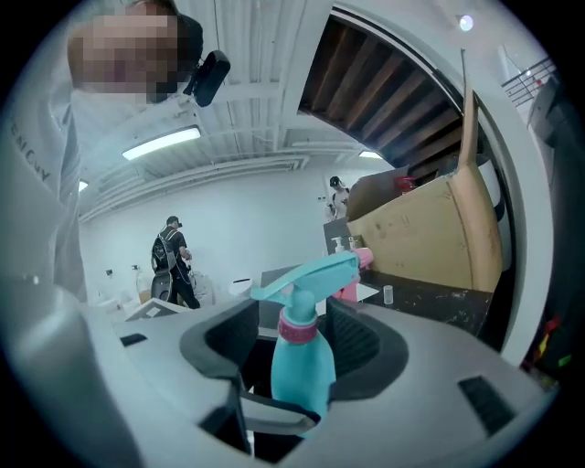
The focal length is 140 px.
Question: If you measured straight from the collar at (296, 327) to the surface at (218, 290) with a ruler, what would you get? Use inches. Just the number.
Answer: 108.5

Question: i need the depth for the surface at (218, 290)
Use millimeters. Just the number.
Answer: 2266

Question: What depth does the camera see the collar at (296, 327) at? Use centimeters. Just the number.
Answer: 8.9

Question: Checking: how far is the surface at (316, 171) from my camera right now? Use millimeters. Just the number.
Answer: 2840

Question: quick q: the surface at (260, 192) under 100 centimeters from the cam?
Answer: No

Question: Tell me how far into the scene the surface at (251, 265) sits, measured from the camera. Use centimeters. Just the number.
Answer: 241.9

